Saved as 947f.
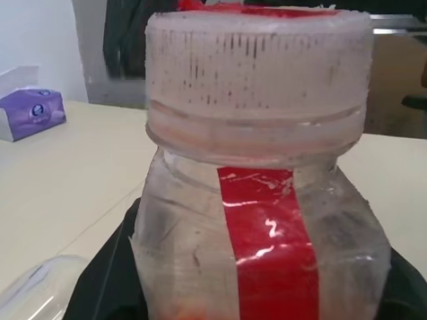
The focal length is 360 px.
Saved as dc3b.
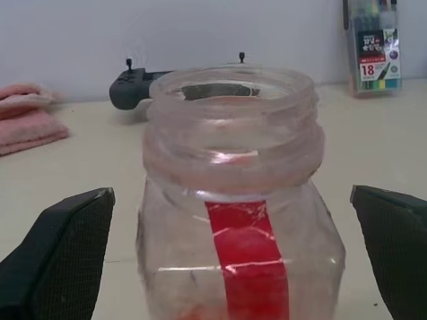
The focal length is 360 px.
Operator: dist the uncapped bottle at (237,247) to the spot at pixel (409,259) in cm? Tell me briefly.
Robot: Roughly 3.7 centimetres.
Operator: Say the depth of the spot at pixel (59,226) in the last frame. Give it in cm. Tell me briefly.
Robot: The depth is 7.0 centimetres.
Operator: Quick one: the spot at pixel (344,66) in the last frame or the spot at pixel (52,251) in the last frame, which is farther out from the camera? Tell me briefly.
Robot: The spot at pixel (344,66) in the last frame is more distant.
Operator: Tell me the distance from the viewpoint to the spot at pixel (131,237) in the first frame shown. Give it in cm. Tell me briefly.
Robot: The spot at pixel (131,237) in the first frame shown sits about 7.0 centimetres away.
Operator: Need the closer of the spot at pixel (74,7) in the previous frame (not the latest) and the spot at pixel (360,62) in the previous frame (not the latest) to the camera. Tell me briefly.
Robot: The spot at pixel (360,62) in the previous frame (not the latest) is in front.
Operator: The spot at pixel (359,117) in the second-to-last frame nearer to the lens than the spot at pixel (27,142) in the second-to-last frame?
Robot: Yes.
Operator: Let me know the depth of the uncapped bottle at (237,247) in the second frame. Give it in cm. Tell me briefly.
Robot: That's 8.5 centimetres.
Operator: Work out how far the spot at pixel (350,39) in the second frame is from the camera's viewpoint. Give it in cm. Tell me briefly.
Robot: Estimated at 56.2 centimetres.
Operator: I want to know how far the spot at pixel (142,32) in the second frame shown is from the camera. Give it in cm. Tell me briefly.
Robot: Depth: 56.2 centimetres.
